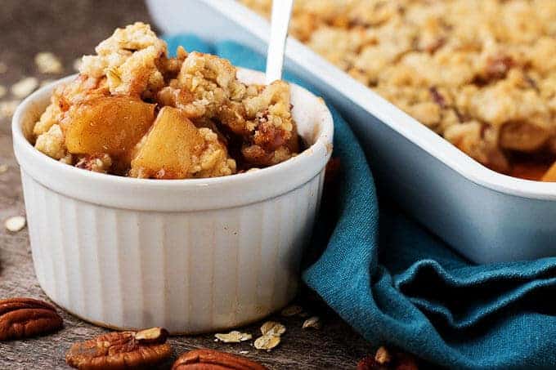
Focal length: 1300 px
Can you estimate how far the point at x=511, y=132 is from the cooked apple piece at x=107, y=125 (mm)? Roughly is fine. Number only.
161

How far away does the point at x=511, y=132 sit from the point where this was shot (mm)? Roughly is fine. Number only.
466

Q: distance between the rolled oat flake at x=233, y=336 and the white ramekin at x=172, y=231 (mm)? Roughly is fine. Number only.
40

